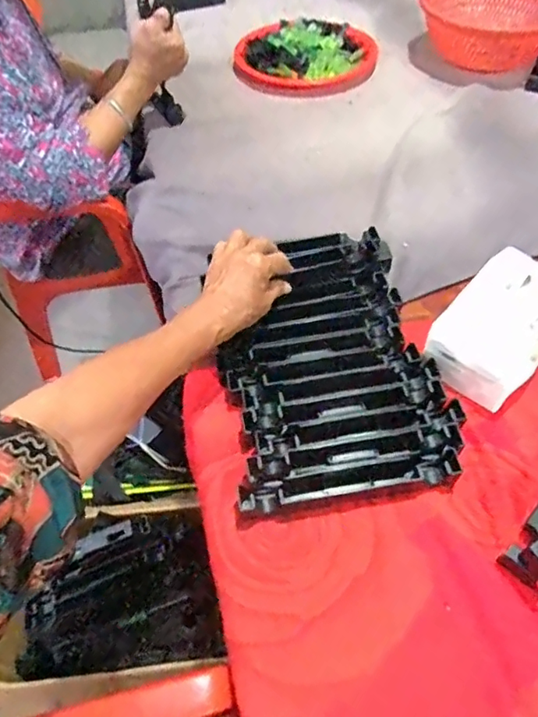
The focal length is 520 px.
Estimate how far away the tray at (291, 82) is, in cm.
95.6
